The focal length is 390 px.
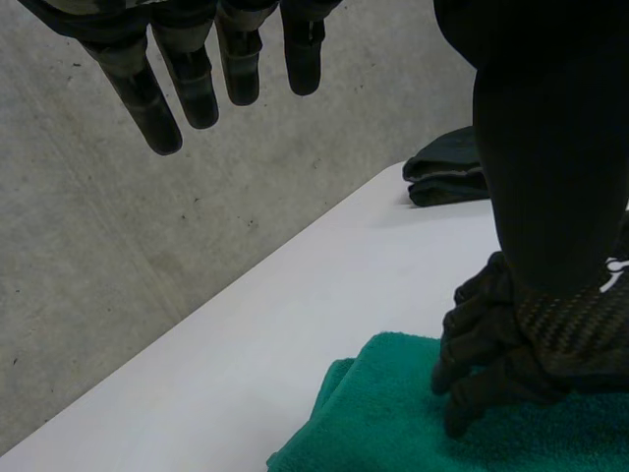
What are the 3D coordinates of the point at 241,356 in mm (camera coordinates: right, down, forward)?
(-94, 148, 487)

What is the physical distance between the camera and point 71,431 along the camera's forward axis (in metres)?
0.506

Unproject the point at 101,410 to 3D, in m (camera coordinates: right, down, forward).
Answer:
(-0.290, 0.232, 0.518)

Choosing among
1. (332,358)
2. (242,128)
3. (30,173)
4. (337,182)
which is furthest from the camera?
(337,182)

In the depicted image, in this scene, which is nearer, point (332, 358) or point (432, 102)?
point (332, 358)

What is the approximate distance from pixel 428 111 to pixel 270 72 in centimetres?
53.4

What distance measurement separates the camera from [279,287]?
24.39 inches

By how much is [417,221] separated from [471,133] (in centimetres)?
22.0

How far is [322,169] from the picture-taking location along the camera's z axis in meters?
0.871

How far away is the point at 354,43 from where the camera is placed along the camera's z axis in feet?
3.016

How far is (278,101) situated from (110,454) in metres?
0.656

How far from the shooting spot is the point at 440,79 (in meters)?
1.143

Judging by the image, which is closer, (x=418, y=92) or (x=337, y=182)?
(x=337, y=182)

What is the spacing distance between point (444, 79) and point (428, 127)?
0.177 m

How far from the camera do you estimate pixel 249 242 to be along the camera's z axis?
0.758m

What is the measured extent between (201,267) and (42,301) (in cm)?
24.2

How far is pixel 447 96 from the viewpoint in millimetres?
1169

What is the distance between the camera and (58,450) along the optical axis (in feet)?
1.561

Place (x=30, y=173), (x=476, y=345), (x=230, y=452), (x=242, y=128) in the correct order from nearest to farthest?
(x=476, y=345)
(x=230, y=452)
(x=30, y=173)
(x=242, y=128)

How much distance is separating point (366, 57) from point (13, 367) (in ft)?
3.040

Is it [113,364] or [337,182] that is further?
[337,182]

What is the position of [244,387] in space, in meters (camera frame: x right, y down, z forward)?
(-0.079, 0.165, 0.427)

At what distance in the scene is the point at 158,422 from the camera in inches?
17.30
